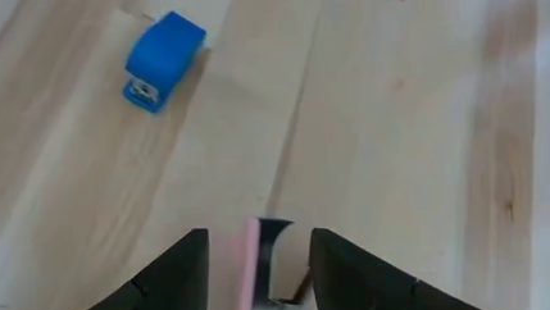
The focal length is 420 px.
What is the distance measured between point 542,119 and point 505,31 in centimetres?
5.7

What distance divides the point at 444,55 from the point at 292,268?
147mm

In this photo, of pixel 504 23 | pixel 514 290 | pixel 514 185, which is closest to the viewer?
pixel 514 290

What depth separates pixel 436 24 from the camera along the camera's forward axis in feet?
0.797

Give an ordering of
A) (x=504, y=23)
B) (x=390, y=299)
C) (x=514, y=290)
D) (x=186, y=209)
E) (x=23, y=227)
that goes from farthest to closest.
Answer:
(x=504, y=23) > (x=514, y=290) > (x=186, y=209) > (x=23, y=227) > (x=390, y=299)

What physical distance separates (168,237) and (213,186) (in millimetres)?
27

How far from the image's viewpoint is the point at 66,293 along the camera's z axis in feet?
0.425

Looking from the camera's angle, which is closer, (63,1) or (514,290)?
(63,1)

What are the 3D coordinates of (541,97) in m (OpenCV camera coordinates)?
(0.149, -0.032, 0.255)

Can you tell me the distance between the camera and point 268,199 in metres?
0.169

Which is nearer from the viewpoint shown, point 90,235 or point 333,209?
point 90,235

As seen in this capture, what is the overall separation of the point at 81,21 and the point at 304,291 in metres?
0.138

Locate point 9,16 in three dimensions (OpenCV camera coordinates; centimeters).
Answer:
(-10.4, -5.5, 15.3)

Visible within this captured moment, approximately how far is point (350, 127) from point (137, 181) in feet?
0.327

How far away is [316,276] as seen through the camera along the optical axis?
3.99 inches

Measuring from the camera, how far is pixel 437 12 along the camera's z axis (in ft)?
0.809

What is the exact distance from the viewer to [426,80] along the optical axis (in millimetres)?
225

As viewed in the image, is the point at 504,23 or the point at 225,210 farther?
the point at 504,23

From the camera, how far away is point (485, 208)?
21.2cm

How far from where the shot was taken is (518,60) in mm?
259

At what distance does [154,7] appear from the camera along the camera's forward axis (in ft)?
0.586

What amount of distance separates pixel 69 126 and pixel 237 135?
0.217 feet

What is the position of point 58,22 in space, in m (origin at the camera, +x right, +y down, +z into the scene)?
(-0.087, -0.054, 0.160)
